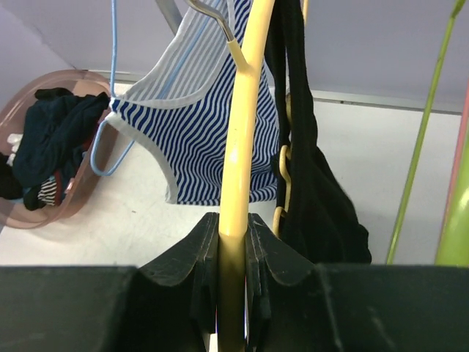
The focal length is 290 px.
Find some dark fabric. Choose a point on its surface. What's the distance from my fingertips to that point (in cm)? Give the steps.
Where the fingertips would meet: at (227, 211), depth ~ 14.9 cm
Dark fabric: at (61, 121), depth ~ 67.3 cm
Forward = object depth - fingertip depth = 67.3 - 14.9 = 52.4 cm
Right of the fingertips ~ -40.2 cm
Down from the fingertips ~ -14.5 cm
Distance = sqrt(forward**2 + right**2 + down**2) = sqrt(52.4**2 + (-40.2)**2 + (-14.5)**2) = 67.6 cm
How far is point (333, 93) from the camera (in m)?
0.673
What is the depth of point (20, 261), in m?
0.739
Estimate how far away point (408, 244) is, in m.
0.516
